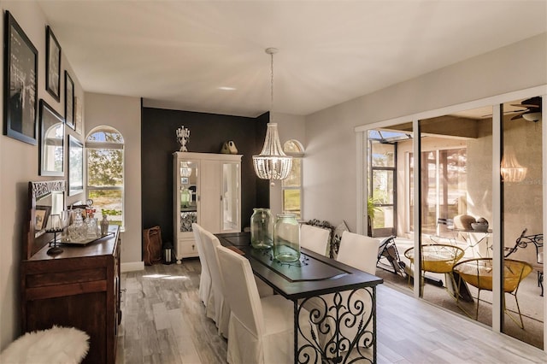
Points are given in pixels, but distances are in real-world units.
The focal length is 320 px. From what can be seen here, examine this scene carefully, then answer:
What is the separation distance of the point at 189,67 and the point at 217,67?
12.4 inches

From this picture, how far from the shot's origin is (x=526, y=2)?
7.33 feet

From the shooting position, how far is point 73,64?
3.43m

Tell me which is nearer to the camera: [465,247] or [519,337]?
[519,337]

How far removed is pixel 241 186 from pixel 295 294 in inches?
173

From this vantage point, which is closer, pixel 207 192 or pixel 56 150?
pixel 56 150

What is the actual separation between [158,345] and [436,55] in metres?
3.69

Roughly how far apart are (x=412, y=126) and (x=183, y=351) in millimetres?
3423

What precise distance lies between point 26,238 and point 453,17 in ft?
11.0

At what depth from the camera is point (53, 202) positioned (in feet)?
8.75

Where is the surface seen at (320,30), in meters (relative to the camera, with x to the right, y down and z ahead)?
(0.39, -1.27, 2.66)

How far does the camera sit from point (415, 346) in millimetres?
2637

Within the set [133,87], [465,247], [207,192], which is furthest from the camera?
[207,192]

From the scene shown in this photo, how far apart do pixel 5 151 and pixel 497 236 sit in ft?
12.7

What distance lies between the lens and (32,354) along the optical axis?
5.13 feet

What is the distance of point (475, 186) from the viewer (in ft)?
10.6

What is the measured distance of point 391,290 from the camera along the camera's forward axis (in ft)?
13.3

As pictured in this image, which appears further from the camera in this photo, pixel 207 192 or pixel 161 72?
pixel 207 192

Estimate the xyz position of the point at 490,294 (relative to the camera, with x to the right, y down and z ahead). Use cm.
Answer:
(209, 109, 307)

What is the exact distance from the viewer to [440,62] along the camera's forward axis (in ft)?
10.9

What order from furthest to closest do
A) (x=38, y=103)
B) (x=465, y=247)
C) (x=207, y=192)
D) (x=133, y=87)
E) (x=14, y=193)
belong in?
(x=207, y=192)
(x=133, y=87)
(x=465, y=247)
(x=38, y=103)
(x=14, y=193)

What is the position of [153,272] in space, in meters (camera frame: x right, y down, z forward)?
(-1.78, 1.34, 4.72)

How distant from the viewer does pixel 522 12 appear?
2.36m
